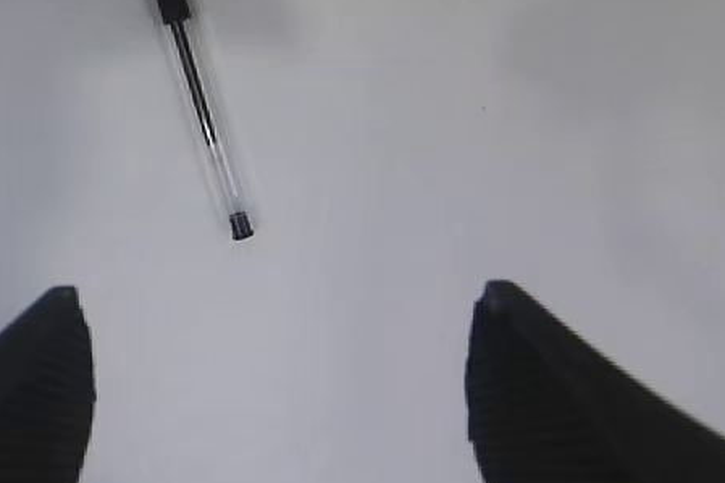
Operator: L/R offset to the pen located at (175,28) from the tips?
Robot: Left 3.3 cm.
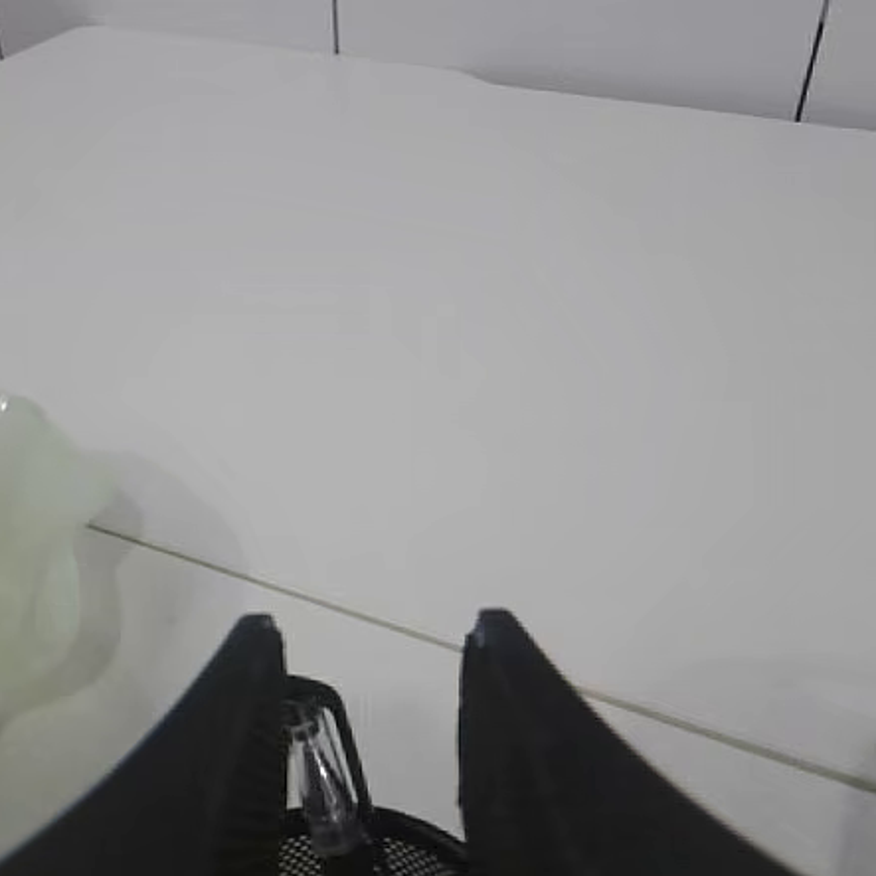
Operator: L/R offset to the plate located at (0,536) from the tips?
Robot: Left 14.4 cm.
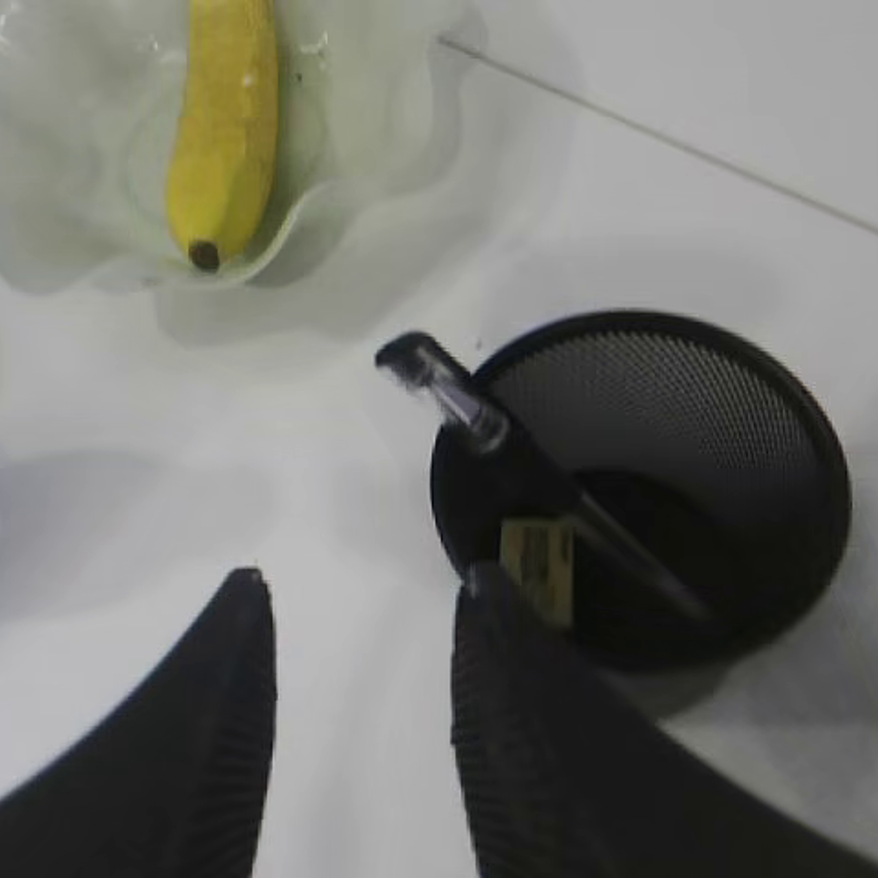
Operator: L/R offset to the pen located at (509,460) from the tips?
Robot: Right 3.7 cm.
